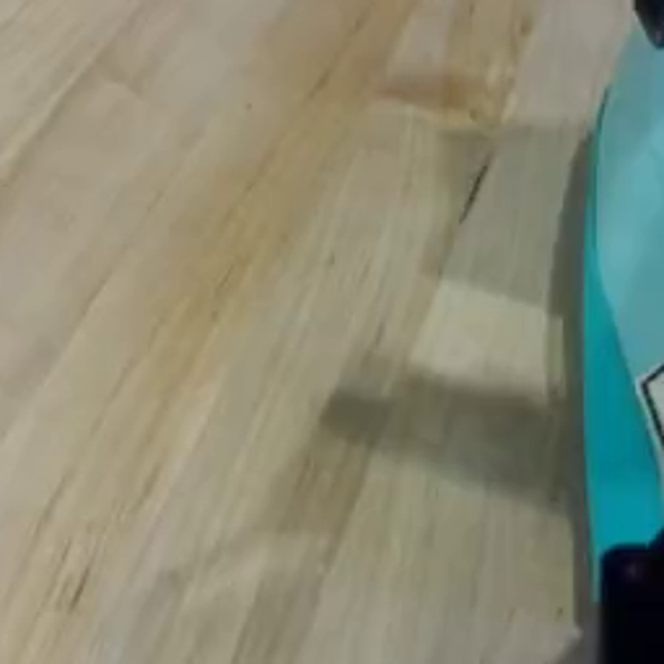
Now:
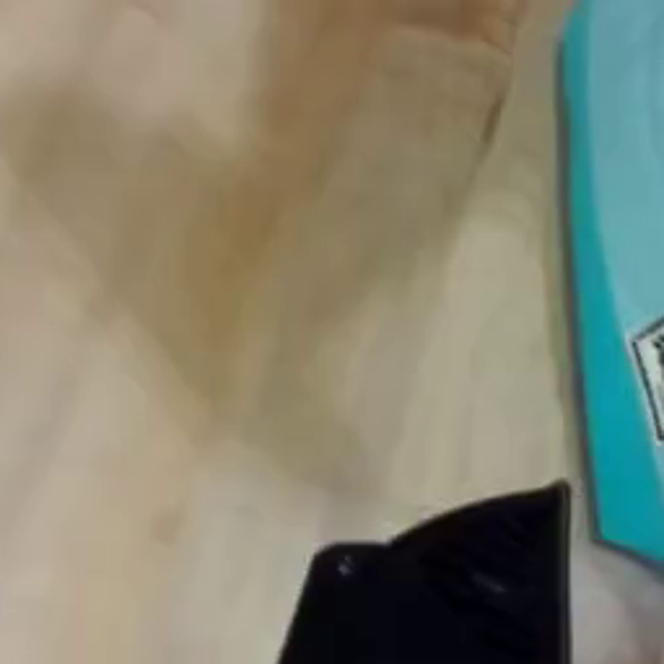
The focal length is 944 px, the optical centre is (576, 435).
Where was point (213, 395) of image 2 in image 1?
[154, 453]
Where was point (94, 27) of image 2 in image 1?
[66, 96]
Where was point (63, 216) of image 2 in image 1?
[9, 270]
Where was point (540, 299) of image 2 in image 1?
[522, 359]
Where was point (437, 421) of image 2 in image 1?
[404, 483]
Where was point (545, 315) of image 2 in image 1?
[528, 374]
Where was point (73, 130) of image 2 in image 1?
[32, 189]
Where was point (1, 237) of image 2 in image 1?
out of view
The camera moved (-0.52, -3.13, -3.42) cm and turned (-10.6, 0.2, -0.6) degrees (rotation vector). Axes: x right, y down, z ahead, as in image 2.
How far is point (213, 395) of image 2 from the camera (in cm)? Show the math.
In image 1: (154, 453)
Lens distortion: small
Without the rotation = (154, 453) rotated by (10.6, -0.2, 0.6) degrees = (145, 272)
Parallax in y = 272 - 395 = -123 px
Pixels from centre = 272 - 435 = -163 px
Depth = (focal length · move down - pixels from centre · move ahead) / parallax = (944 · (-3.13) - (-163) · (-3.42)) / (-123) = (-2954.72 - 557.46) / (-123) = -3512.18 / (-123) = 28.6 cm
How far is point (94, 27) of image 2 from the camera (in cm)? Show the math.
In image 1: (66, 96)
Lens distortion: small
Without the rotation = (66, 96) rotated by (10.6, -0.2, 0.6) degrees = (20, -125)
Parallax in y = -125 - 27 = -152 px
Pixels from centre = -125 - 435 = -560 px
Depth = (focal length · move down - pixels from centre · move ahead) / parallax = (944 · (-3.13) - (-560) · (-3.42)) / (-152) = (-2954.72 - 1915.2) / (-152) = -4869.92 / (-152) = 32.0 cm
